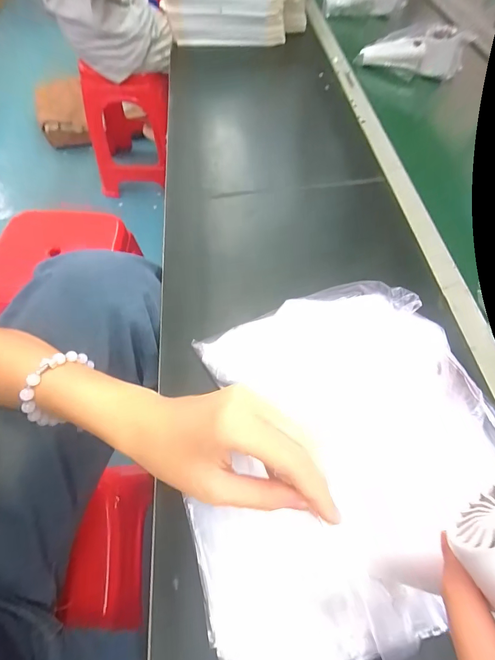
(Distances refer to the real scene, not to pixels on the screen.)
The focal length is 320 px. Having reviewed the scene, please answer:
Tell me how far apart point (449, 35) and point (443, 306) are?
53.2 centimetres

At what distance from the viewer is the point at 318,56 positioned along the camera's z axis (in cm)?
58.4

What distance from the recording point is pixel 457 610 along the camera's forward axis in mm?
134

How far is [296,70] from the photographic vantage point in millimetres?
632

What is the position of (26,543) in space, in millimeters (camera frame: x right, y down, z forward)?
(-228, 220, 332)

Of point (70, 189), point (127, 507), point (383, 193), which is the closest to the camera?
point (383, 193)

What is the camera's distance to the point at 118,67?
1.027 meters

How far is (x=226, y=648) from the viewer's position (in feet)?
0.705

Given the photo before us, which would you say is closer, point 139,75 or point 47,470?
point 47,470

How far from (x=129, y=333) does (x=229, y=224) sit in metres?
0.253

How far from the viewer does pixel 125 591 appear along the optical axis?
1.586ft

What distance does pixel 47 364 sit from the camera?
231mm

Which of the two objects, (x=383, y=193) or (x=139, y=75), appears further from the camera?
(x=139, y=75)

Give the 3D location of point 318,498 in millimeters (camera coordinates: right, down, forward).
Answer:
(38, 90, 172)

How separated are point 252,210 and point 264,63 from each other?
436mm

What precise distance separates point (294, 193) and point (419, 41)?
0.414 meters

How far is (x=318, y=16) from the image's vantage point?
0.724 metres

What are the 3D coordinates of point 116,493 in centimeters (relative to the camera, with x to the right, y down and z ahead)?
(-22.0, 27.5, 53.9)

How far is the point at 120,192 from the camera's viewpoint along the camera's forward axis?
54.37 inches

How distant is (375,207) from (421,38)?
1.252ft

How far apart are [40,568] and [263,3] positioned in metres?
0.916

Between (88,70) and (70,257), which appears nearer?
(70,257)

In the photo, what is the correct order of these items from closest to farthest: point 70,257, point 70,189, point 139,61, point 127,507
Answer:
point 70,257
point 127,507
point 139,61
point 70,189
